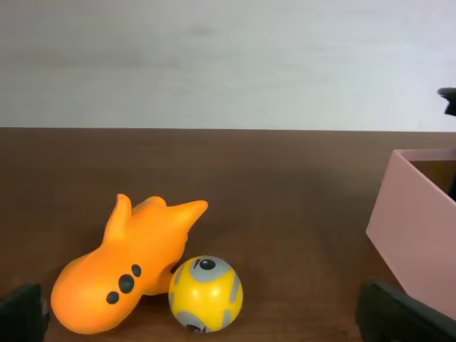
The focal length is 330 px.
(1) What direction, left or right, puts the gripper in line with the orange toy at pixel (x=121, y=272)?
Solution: left
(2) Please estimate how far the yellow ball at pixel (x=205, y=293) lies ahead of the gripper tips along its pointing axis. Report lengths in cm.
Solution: 10.5 cm
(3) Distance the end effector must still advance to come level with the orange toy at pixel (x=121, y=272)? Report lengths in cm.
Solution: 12.2 cm
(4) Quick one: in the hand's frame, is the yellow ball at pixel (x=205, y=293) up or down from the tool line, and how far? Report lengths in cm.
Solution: down by 10.2 cm
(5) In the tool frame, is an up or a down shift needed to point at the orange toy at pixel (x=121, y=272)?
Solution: down
